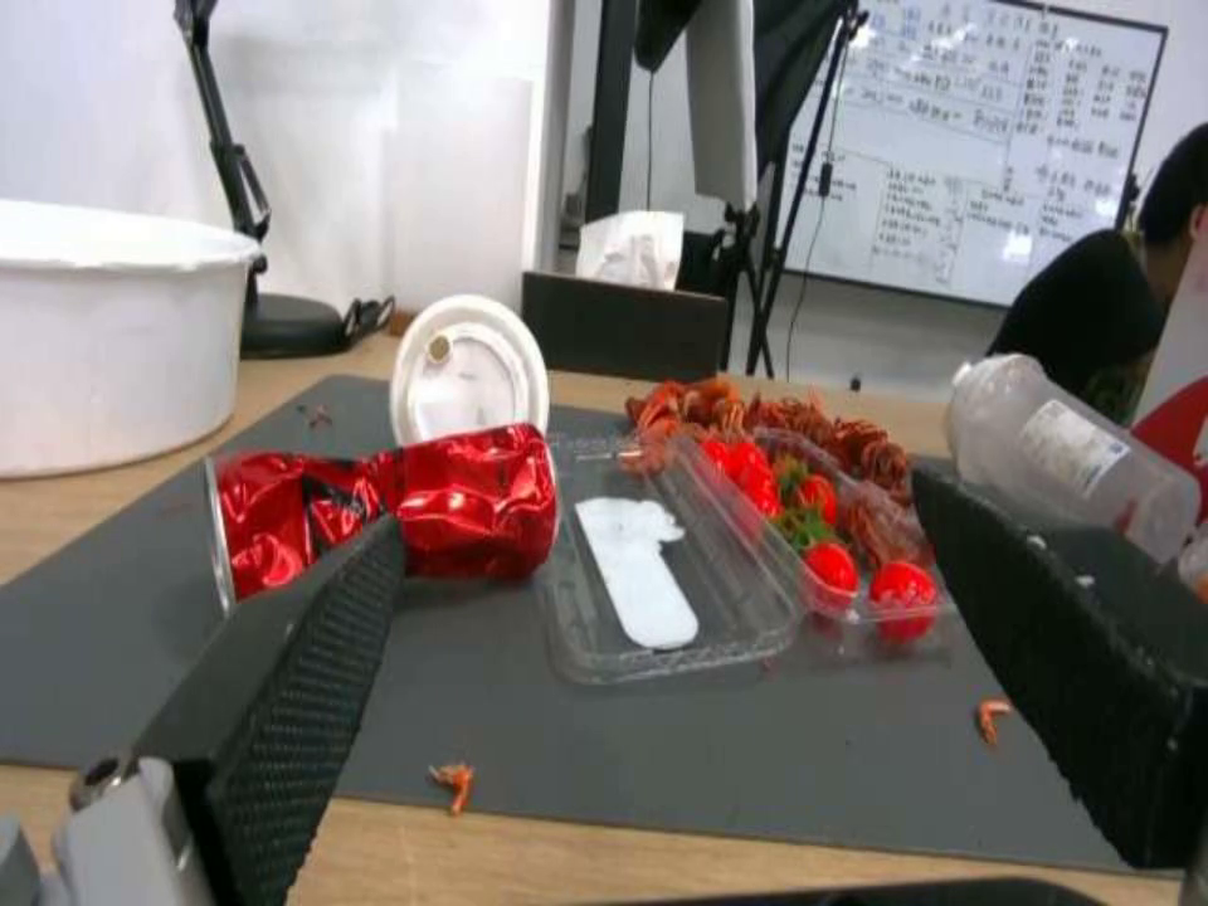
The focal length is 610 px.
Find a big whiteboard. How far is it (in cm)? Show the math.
Position in the image: (994, 139)
Endpoints: (834, 121), (1129, 174)
Size in pixels = sqrt((1129 - 834)^2 + (174 - 121)^2) = 300 px
Real size ≈ 122.8 cm
Distance = focal length * real size / size in pixels = 610 * 122.8 / 300 = 249.7 cm
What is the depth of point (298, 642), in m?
0.081
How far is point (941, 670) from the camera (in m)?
0.268
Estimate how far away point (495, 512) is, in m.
0.258
